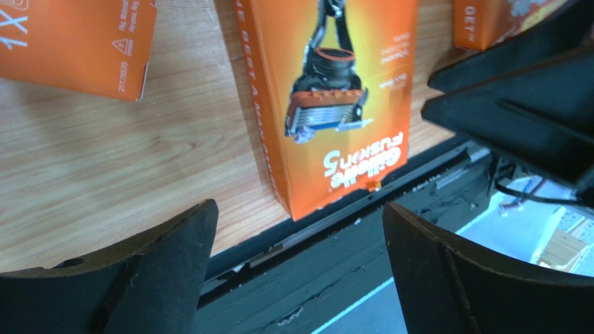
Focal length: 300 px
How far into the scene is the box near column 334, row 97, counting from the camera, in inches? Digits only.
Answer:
6.3
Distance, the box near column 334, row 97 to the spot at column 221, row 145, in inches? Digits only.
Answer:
2.6
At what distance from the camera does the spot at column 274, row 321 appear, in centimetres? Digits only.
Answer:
26.1
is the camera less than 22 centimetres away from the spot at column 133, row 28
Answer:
yes
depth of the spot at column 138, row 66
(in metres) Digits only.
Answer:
0.107
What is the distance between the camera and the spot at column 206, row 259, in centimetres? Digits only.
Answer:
13.3
